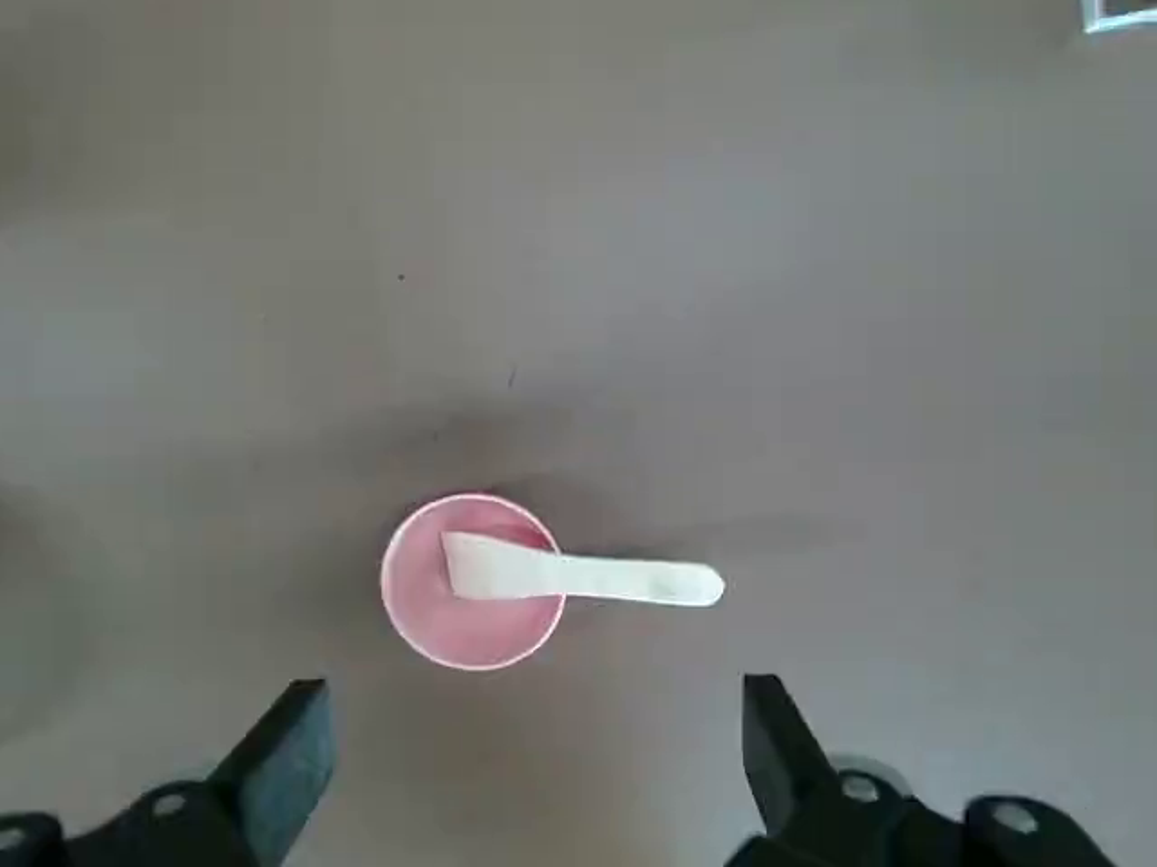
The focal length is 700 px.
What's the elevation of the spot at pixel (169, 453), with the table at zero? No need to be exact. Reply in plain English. Relative to the table, the height of the spot at pixel (169, 453) is 0 in.
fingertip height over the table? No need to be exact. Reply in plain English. The fingertips are 13 in off the table.
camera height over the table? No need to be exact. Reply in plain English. The camera is 19 in above the table.
